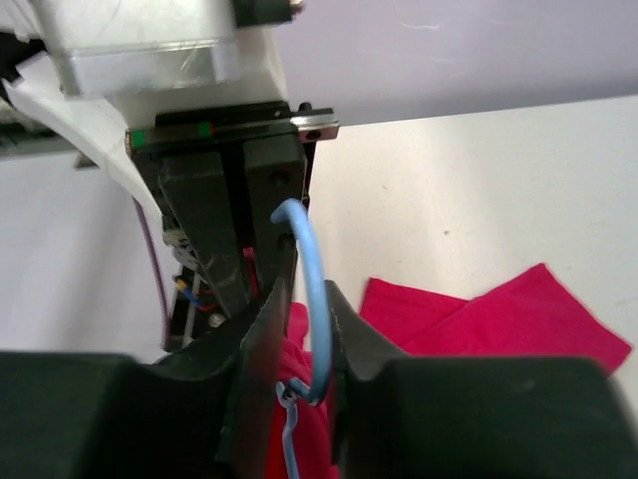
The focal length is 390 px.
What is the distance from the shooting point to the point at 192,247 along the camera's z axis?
0.158 m

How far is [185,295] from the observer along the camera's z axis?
20.19 inches

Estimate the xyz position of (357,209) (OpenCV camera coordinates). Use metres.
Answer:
(0.056, -0.054, 0.580)

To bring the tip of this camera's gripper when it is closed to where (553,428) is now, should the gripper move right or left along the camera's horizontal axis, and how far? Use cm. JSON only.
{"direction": "right", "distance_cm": 2.4}

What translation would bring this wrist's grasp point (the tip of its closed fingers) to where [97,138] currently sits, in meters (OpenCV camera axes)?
(-0.216, -0.124, 0.238)

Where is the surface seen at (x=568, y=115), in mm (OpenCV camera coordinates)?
(413, -215, 640)

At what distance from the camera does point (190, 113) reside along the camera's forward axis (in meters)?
0.139

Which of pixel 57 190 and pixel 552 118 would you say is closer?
pixel 552 118

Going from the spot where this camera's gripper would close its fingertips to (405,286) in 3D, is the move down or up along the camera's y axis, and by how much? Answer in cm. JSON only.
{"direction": "down", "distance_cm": 3.6}

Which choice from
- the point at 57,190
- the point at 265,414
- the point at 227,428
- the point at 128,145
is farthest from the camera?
the point at 57,190

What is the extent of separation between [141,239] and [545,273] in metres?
0.569

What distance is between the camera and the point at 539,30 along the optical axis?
594mm

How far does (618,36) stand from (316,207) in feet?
1.782

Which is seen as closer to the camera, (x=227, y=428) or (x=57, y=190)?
(x=227, y=428)

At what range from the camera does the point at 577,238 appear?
0.505m

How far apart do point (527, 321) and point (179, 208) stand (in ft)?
1.411

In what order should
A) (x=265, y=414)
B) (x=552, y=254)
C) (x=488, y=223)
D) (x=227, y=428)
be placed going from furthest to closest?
(x=488, y=223) → (x=552, y=254) → (x=265, y=414) → (x=227, y=428)

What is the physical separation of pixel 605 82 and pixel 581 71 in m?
0.058

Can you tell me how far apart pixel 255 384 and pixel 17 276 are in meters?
0.677

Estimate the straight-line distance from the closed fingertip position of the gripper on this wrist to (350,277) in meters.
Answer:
0.367

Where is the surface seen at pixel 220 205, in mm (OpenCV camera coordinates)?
(-37, -15, 146)

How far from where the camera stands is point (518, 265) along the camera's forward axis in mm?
492

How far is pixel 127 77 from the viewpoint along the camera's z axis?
0.293 feet

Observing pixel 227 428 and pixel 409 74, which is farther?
pixel 409 74

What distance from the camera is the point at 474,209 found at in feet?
1.813

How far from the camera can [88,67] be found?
0.280 feet

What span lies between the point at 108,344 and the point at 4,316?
18.2 centimetres
